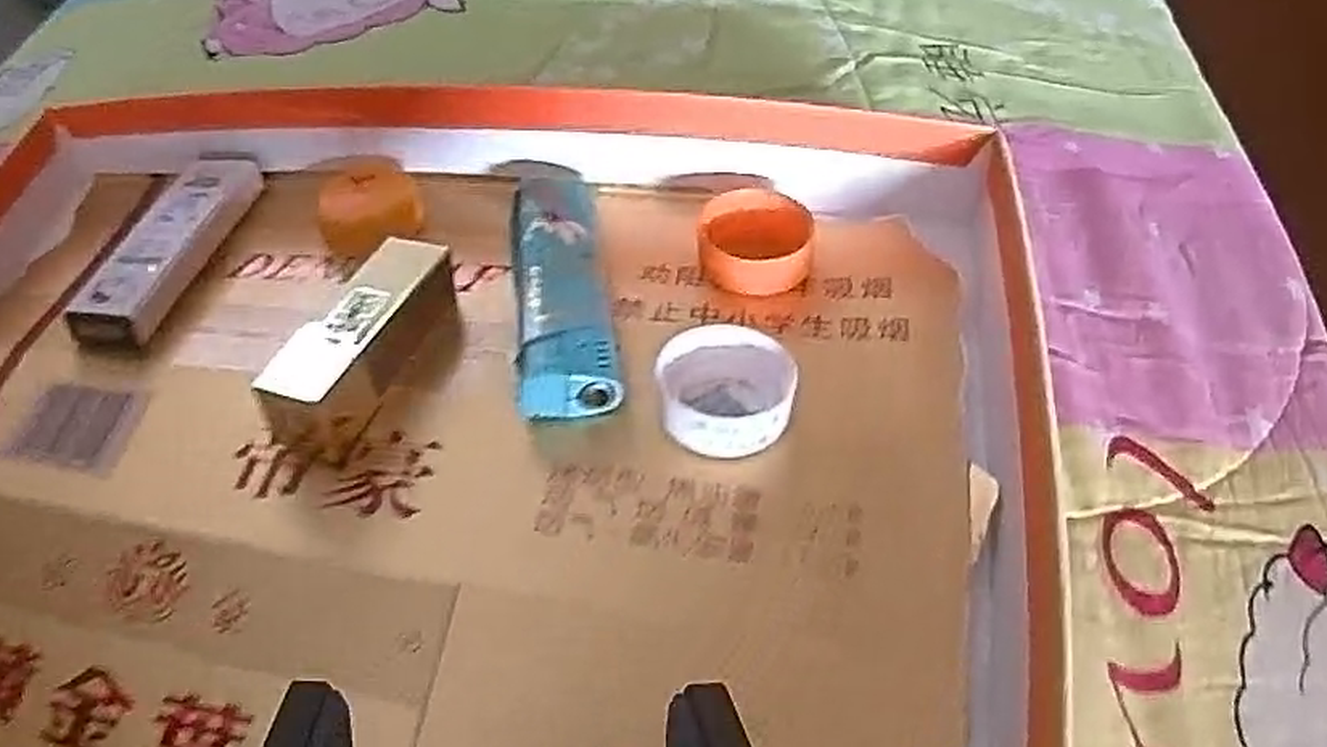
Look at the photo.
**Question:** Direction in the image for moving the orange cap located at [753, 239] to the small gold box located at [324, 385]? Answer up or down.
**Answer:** down

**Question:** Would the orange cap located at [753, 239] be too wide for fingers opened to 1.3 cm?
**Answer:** yes

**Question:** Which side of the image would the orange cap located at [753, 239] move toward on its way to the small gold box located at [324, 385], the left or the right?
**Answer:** left

